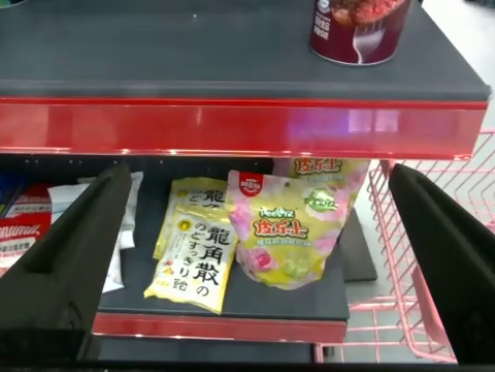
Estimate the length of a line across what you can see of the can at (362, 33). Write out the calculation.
Actual size ≈ 6.0 cm
Opposite edges: (311, 33), (400, 33)
Size in the image = 400 − 311 = 89 px
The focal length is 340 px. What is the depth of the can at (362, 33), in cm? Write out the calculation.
Depth = focal length × actual size / size in the image = 340 × 6.0 / 89 = 22.9 cm
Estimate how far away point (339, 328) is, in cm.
54.2
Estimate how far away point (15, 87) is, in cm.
23.7
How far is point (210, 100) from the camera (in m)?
0.227
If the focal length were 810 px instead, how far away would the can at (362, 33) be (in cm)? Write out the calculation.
Depth = focal length × actual size / size in the image = 810 × 6.0 / 89 = 54.6 cm
